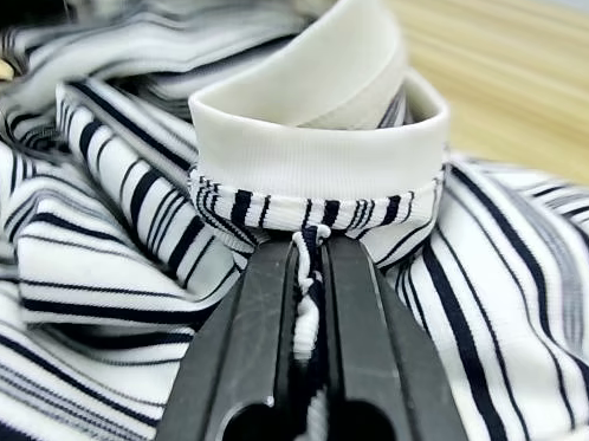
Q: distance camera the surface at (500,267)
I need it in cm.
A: 9.5 centimeters
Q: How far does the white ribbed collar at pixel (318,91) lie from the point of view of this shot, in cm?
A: 9.3 centimeters
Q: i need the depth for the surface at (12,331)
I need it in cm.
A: 9.6 centimeters
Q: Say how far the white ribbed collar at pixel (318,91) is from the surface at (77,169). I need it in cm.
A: 9.0 centimeters
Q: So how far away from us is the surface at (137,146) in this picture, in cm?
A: 12.2 centimeters
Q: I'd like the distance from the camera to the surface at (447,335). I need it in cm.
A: 8.7 centimeters
